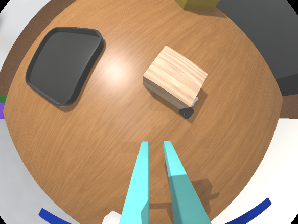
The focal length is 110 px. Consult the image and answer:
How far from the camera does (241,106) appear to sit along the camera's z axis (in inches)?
7.66

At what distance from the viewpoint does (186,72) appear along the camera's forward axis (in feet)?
0.468

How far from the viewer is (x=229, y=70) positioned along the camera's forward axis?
0.196 meters

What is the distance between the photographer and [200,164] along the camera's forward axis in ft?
0.613

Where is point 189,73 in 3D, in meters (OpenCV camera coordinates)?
(0.056, -0.054, 0.143)

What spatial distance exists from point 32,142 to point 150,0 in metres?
0.492

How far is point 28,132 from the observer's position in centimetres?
17.1

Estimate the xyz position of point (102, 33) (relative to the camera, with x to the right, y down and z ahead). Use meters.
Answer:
(-0.102, -0.172, 0.187)

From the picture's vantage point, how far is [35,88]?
0.518 ft

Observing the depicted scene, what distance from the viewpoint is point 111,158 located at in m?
0.181

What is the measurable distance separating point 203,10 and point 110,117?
372mm

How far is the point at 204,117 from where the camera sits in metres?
0.190

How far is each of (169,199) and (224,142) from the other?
16.7 cm

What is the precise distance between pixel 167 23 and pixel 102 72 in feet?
0.584

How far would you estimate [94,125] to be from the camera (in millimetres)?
181

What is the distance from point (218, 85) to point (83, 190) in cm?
36.6

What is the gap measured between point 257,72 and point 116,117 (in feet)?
1.293

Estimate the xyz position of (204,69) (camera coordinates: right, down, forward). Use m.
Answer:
(0.111, -0.084, 0.193)
